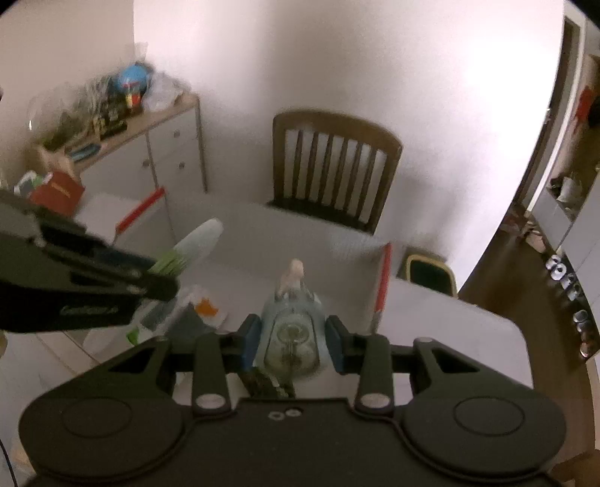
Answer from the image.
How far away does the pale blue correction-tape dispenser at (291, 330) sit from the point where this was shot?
Roughly 14.0 cm.
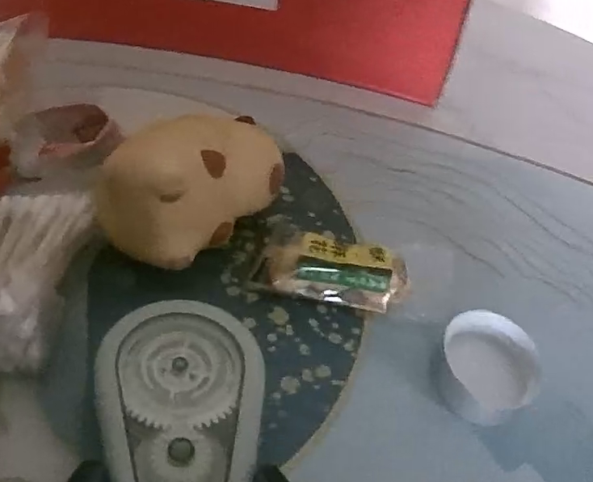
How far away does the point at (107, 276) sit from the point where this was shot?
Roughly 21.2 cm.
